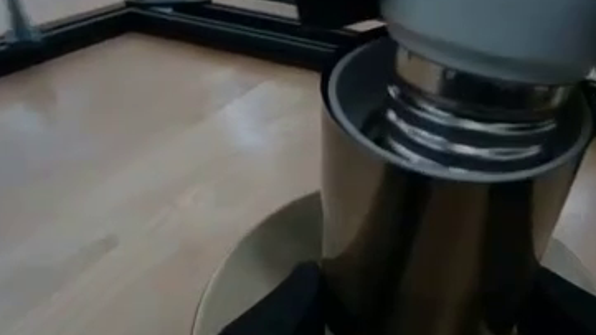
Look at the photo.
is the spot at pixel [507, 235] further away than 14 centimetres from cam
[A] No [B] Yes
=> A
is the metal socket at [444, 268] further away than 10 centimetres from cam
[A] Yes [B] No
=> B
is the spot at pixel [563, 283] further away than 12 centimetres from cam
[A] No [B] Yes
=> A
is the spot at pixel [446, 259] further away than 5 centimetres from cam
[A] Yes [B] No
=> A
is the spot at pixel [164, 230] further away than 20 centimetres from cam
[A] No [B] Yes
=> B
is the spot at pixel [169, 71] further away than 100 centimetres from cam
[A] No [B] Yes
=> A
